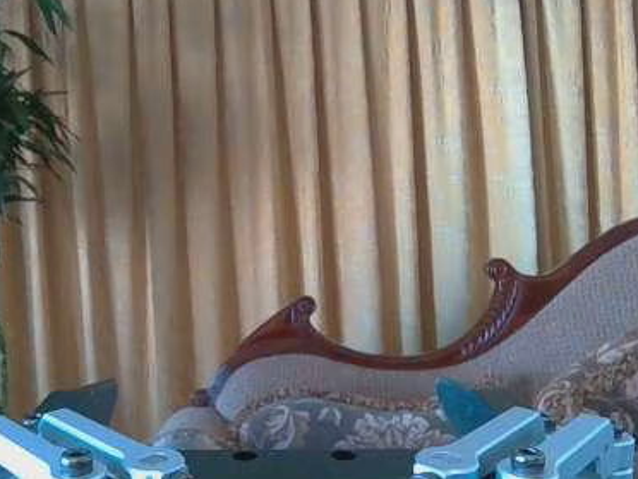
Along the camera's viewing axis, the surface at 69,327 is 2.5 m out.
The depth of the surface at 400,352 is 2.5 m.
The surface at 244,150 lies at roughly 2.5 m from the camera.
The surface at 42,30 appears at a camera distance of 2.5 m.
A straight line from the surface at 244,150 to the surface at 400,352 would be 0.9 m long.
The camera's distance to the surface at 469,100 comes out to 2.5 m.
